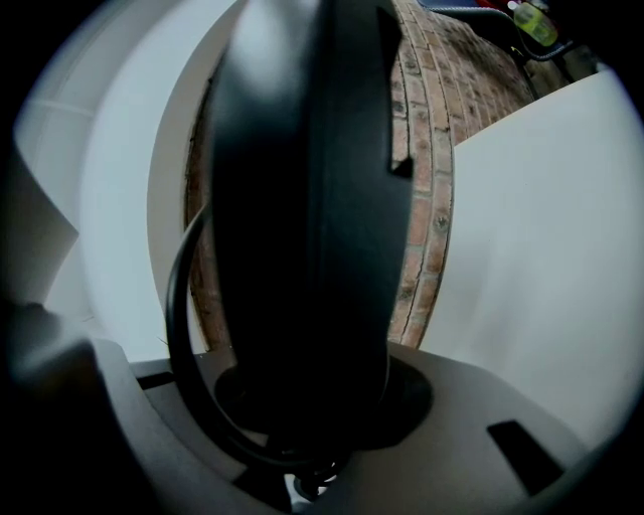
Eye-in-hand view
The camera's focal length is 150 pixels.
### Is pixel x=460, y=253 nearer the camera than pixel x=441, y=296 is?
yes

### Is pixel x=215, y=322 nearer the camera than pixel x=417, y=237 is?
no

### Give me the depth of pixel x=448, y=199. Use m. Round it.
~0.34 metres

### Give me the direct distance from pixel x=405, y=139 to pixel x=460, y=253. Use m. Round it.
~0.34 metres

